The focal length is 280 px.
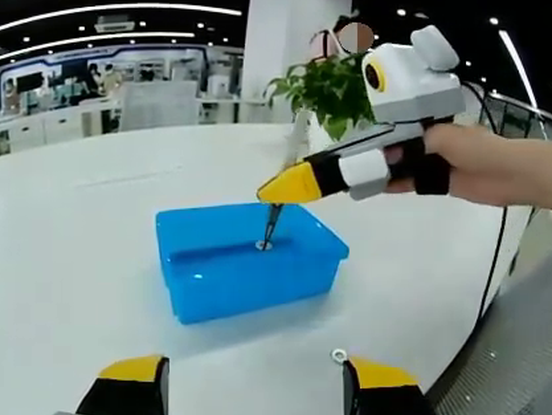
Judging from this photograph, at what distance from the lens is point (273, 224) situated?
232 mm

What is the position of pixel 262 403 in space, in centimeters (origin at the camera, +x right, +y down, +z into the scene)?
(-0.7, 13.8, 16.2)

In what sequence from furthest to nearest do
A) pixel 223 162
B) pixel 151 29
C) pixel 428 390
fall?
pixel 151 29 → pixel 223 162 → pixel 428 390

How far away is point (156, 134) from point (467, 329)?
1011 mm

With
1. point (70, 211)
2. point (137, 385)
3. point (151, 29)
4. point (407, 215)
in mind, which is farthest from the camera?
point (151, 29)

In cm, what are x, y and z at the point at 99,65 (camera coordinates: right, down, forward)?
(-310.0, -263.6, 382.3)

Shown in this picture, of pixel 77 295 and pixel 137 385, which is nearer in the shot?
pixel 137 385

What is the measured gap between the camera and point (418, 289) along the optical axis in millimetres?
298

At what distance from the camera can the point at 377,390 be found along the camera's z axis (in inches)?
2.91

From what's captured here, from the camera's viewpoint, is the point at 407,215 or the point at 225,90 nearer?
the point at 407,215

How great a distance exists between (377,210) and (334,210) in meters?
0.096

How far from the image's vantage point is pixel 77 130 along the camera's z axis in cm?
198.2

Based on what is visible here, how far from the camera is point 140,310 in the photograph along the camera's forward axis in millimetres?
224

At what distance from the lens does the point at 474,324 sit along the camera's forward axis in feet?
0.800

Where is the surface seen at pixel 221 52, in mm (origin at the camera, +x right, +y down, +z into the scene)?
(-948, -2871, 4508)

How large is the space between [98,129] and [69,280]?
359.0 centimetres

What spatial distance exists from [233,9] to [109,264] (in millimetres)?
4993

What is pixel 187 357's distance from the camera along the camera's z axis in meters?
0.189

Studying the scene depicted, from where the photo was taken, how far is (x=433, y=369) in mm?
193

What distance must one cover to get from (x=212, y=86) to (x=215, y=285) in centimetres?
350.2

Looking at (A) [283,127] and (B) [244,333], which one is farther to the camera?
(A) [283,127]

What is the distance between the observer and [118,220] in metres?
0.360

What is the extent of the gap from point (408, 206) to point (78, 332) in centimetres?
59.3
